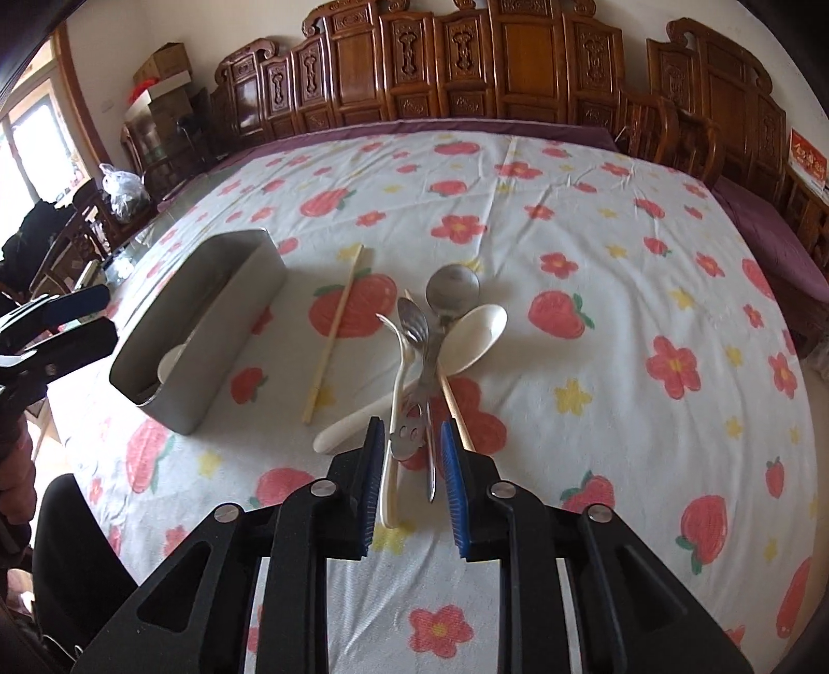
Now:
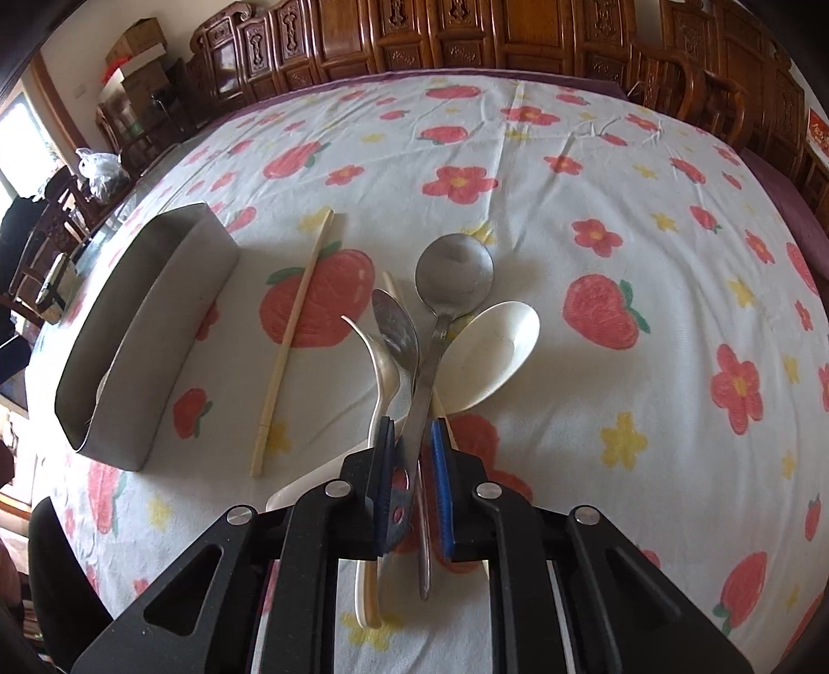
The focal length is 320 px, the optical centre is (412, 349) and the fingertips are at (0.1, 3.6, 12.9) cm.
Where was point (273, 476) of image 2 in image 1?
[319, 422]
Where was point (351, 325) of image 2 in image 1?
[381, 323]
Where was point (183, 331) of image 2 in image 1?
[242, 327]
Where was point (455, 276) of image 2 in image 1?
[452, 290]
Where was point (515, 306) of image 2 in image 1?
[492, 307]
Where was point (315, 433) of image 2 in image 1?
[354, 392]
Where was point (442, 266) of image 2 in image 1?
[444, 284]
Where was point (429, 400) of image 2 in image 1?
[434, 368]
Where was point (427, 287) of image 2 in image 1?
[434, 298]
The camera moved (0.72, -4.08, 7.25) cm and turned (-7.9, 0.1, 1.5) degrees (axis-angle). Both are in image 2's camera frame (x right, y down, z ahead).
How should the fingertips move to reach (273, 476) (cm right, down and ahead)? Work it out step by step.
Match in image 1: (319, 422)
Lens distortion: too large to triangulate
Depth by eye ≈ 14.1 cm
Right of the camera ≈ -7.0 cm
Down from the camera ≈ 6.3 cm
From the fingertips = (right, down, depth) - fingertips = (-7.0, 6.3, 14.1) - (0.1, 3.6, 12.9) = (-7.1, 2.7, 1.2) cm
Is that point where the fingertips would close? no
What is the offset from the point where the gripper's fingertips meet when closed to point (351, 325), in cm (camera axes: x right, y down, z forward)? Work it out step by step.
Match in image 1: (381, 323)
Lens distortion: small
With the camera's turn undone = (381, 323) rotated by (7.9, -0.1, -1.5) degrees = (379, 279)
Disparity in y = 279 - 325 = -46 px
Pixels from centre = 279 - 349 = -70 px
Depth = (focal length * move down - pixels from centre * move ahead) / disparity = (320 * (-4.08) - (-70) * 7.25) / (-46) = (-1305.6 - (-507.5)) / (-46) = -798.1 / (-46) = 17.4 cm
Right of the camera = (x - centre x) * depth / focal length = (351 - 412) * 17.4 / 320 = -3.3 cm
Down from the camera = (y - centre y) * depth / focal length = (325 - 349) * 17.4 / 320 = -1.3 cm
From the fingertips = (right, down, depth) - fingertips = (-3.3, -1.3, 17.4) - (0.1, 3.6, 12.9) = (-3.4, -4.9, 4.5) cm
Is that point where the fingertips would close? no
